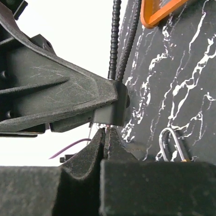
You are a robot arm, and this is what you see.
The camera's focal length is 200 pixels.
The tiny key at [107, 129] has a depth from the camera of 14 centimetres.
Along the optical axis, the point at [146, 47] lies beyond the point at [198, 39] by 15 centimetres.
The point at [195, 121] is at a depth of 30 centimetres.
Compared with the point at [131, 132], the point at [10, 153] is farther from the lens by 25 centimetres.
